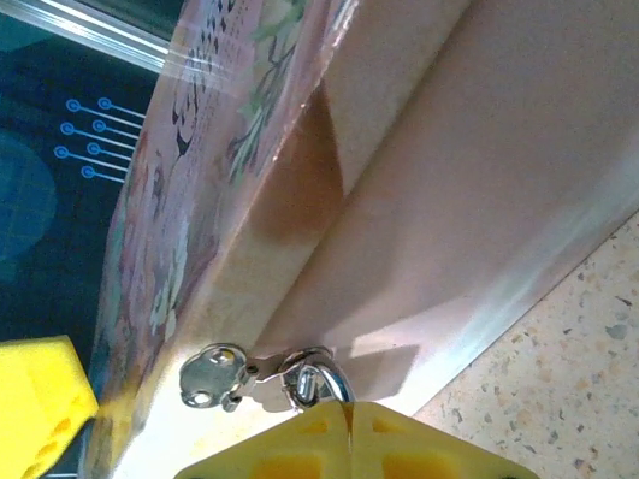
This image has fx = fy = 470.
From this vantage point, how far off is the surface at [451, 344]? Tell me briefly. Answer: Close to 124mm.
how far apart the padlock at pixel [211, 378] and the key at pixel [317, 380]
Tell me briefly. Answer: About 22mm.
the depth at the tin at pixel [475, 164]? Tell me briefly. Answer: 82mm from the camera.
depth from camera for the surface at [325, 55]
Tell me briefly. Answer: About 64mm from the camera.
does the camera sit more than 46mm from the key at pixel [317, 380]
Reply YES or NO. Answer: YES
